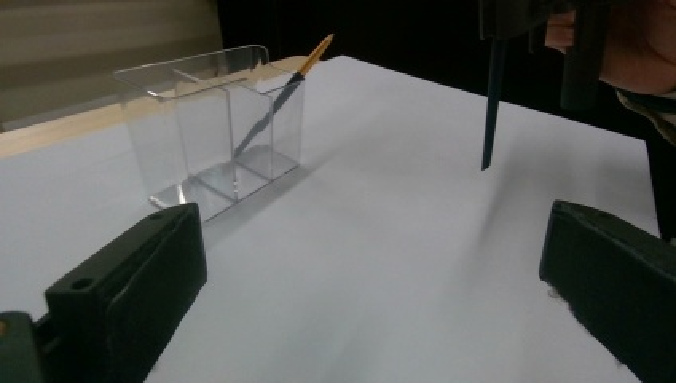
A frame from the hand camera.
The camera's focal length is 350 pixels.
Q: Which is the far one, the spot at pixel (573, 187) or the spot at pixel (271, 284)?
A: the spot at pixel (573, 187)
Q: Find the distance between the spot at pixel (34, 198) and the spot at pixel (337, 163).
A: 9.8 inches
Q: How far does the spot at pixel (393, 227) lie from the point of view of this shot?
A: 10.9 inches
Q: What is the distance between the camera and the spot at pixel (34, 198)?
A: 10.2 inches
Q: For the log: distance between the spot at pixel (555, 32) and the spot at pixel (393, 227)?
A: 7.2 inches
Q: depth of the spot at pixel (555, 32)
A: 9.5 inches
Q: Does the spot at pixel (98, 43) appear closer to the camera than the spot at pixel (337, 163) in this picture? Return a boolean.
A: false
